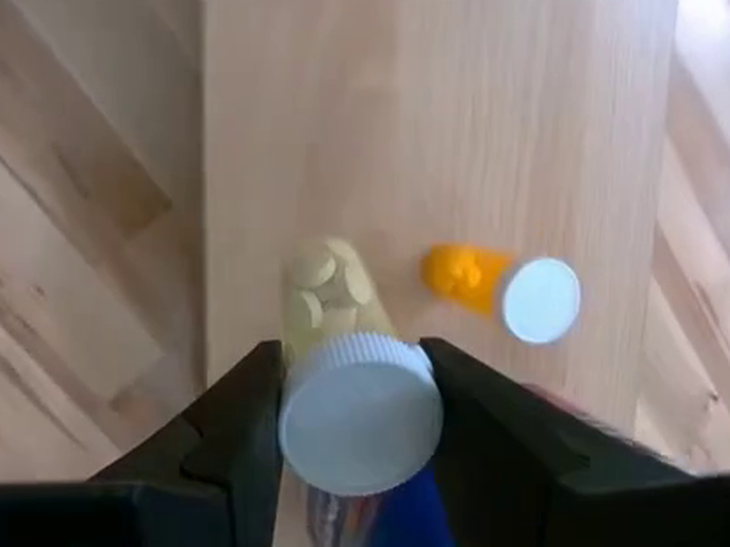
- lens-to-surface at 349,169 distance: 0.22 metres.
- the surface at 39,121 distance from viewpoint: 0.21 metres.
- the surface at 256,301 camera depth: 0.21 metres.
